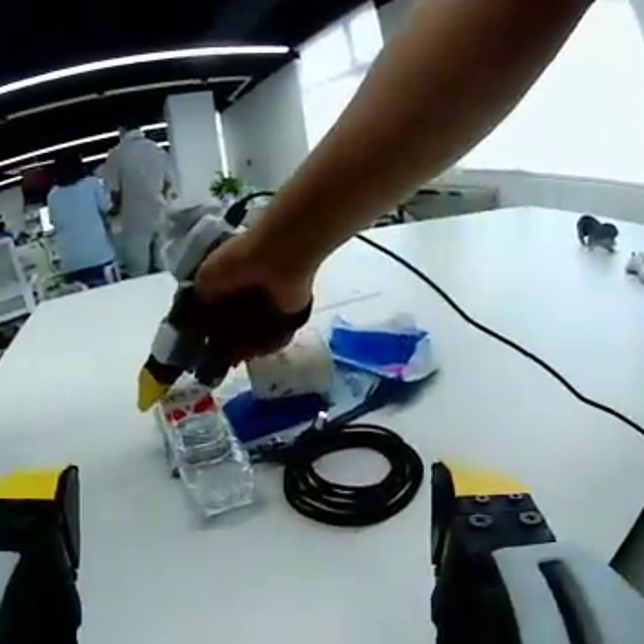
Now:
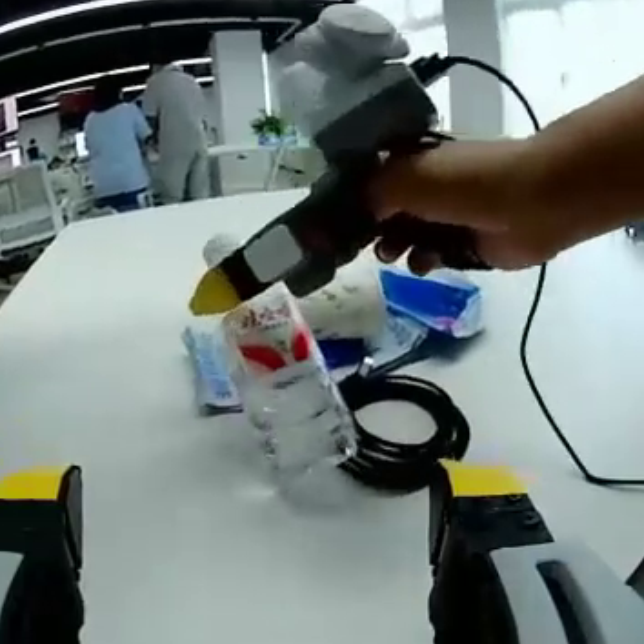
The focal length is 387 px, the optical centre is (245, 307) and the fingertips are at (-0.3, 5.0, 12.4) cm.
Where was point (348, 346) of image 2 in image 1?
[302, 403]
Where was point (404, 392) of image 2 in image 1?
[360, 439]
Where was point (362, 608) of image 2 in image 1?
[344, 625]
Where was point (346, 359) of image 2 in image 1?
[301, 415]
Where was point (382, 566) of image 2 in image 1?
[364, 586]
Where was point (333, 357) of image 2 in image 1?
[289, 415]
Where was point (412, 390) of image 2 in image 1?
[367, 436]
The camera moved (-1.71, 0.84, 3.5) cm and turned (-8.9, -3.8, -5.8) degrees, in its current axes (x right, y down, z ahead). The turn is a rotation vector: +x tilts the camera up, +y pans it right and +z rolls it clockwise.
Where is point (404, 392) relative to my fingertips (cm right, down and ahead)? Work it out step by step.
Same point in image 1: (360, 439)
Lens distortion: too large to triangulate
Depth by eye: about 29.6 cm
Right of the camera: about 13.2 cm
Down from the camera: about 7.0 cm
From the fingertips = (right, down, depth) - fingertips = (13.2, 7.0, 29.6) - (-0.3, 5.0, 12.4) = (13.5, 2.0, 17.2) cm
Would the fingertips close on that exact spot? no
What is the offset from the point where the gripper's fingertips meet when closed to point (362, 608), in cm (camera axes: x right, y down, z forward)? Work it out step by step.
Same point in image 1: (344, 625)
Lens distortion: too large to triangulate
Depth by eye: about 15.0 cm
Right of the camera: about 6.2 cm
Down from the camera: about 15.8 cm
From the fingertips = (right, down, depth) - fingertips = (6.2, 15.8, 15.0) - (-0.3, 5.0, 12.4) = (6.5, 10.8, 2.6) cm
Would the fingertips close on that exact spot? no
